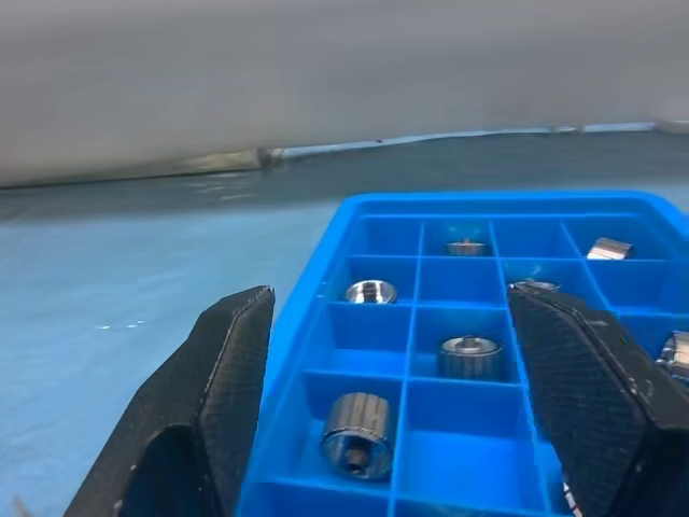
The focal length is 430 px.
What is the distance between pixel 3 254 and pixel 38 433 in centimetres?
32.6

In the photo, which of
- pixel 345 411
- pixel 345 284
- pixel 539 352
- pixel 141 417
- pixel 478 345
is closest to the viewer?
pixel 141 417

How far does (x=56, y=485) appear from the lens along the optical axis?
20.1 centimetres

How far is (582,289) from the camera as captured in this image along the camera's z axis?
25.3cm

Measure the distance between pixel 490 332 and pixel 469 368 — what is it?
0.102 ft

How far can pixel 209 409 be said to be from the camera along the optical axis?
6.4 cm

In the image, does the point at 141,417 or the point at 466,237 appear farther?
the point at 466,237

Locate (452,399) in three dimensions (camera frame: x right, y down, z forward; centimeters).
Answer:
(5.0, 6.3, 19.1)

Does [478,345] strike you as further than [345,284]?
No

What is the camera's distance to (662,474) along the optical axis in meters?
0.06

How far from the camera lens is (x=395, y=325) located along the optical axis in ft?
0.80

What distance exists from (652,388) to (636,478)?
1.3 centimetres

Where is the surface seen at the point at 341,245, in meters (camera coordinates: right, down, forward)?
(-0.001, -0.011, 0.288)

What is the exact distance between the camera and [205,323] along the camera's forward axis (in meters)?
0.08

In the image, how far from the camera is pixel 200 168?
2.065 feet

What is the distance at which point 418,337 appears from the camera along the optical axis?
239 mm

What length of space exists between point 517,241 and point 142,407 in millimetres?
298

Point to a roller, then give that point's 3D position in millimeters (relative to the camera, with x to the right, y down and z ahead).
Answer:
[355, 434], at (5, 73, 177)
